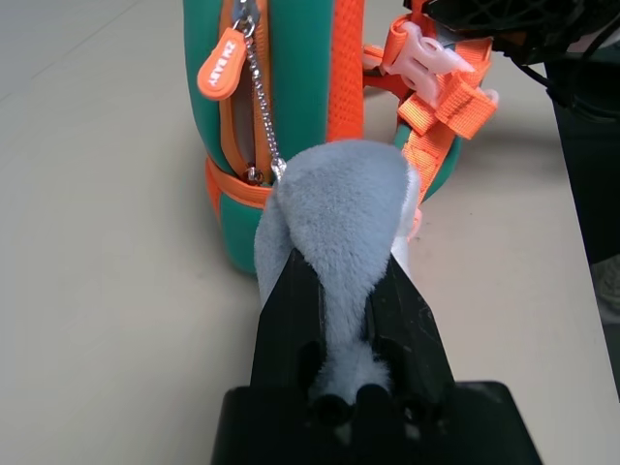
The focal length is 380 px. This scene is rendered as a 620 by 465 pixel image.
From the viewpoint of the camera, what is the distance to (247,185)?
199 mm

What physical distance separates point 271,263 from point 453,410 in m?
0.076

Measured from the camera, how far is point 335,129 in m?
0.182

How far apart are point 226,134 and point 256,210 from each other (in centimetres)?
4.5

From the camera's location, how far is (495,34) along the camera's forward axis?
8.27 inches

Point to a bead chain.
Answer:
(264, 121)

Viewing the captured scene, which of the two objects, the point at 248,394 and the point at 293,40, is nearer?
the point at 248,394

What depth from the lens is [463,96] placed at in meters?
0.192

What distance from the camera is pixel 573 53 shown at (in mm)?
223

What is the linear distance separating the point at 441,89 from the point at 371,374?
168 millimetres

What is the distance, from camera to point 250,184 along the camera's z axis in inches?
7.87

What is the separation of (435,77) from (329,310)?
159 millimetres

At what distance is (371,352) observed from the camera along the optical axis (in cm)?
8.8

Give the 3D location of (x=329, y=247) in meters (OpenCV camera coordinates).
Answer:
(0.005, 0.004, 0.105)

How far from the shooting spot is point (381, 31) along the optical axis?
21.35 inches

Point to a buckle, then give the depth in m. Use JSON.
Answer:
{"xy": [420, 64], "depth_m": 0.203}

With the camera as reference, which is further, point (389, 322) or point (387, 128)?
point (387, 128)

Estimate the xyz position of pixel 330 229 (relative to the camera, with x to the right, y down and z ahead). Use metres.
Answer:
(0.006, -0.001, 0.108)

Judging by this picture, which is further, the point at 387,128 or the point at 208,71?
the point at 387,128
